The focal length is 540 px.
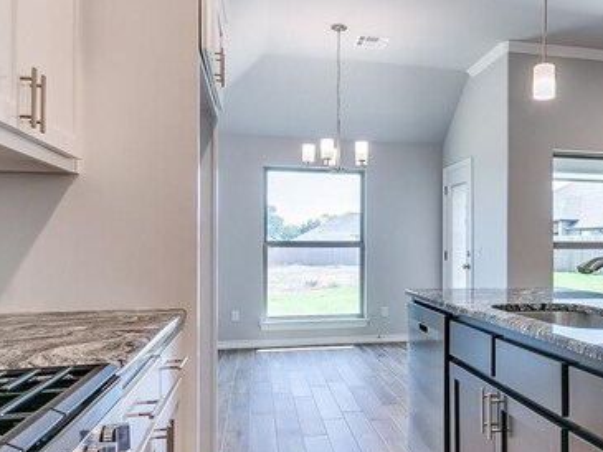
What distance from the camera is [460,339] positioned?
2133 millimetres

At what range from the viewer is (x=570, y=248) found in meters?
4.65

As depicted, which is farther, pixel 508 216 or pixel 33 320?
pixel 508 216

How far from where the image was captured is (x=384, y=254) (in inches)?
254

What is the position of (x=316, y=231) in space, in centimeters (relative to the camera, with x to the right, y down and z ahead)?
(21, 7, 650)

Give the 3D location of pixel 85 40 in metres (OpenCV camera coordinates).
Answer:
(-0.77, -0.67, 2.12)

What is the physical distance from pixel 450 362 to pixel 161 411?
3.91 feet

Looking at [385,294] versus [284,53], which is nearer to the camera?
[284,53]

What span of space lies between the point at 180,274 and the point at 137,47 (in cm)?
86

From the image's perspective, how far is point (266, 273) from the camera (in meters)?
6.38

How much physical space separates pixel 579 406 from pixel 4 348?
4.74 ft

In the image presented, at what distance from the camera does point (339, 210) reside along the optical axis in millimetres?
6546

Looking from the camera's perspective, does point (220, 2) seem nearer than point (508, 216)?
Yes

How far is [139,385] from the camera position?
146 cm

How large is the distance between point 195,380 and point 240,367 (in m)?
3.34

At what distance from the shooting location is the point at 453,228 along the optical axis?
6.02 m

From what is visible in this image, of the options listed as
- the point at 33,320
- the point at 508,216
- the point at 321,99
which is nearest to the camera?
the point at 33,320

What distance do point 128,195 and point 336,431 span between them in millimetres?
2157

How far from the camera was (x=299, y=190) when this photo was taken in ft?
21.4

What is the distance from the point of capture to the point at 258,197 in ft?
20.8

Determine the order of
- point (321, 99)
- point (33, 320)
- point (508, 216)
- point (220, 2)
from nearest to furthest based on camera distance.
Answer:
1. point (33, 320)
2. point (220, 2)
3. point (508, 216)
4. point (321, 99)

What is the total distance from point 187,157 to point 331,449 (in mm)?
1997

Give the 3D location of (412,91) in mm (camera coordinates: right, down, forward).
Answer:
(1200, -1441, 5645)
